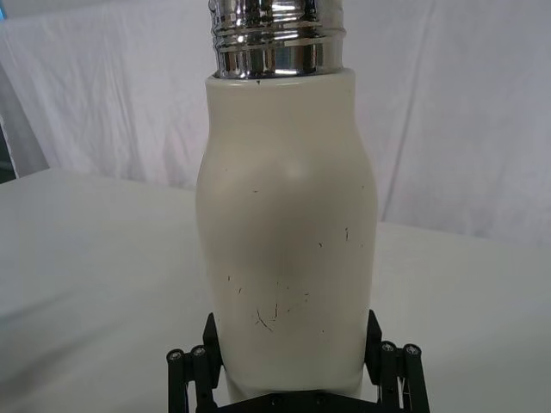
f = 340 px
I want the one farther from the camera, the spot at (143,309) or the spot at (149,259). Farther: the spot at (149,259)
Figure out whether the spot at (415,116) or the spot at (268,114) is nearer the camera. The spot at (268,114), I think.
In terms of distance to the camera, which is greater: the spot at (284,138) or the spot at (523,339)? The spot at (523,339), I'd say.
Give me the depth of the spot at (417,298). It's about 12.5 inches away.
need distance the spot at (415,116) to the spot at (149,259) 15.0 inches or so.
